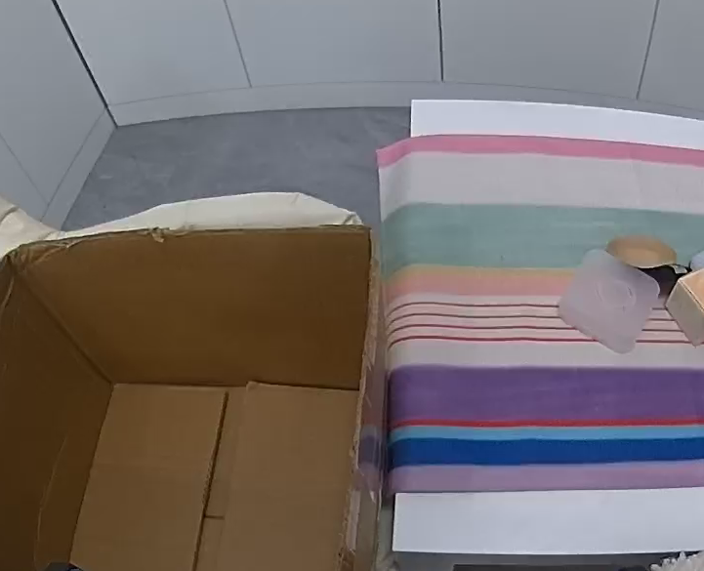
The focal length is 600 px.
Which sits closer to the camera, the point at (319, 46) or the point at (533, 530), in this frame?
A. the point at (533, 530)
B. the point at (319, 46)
A.
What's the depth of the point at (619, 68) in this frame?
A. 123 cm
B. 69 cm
A.
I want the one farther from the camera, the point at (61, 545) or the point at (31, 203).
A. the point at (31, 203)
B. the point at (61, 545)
A.
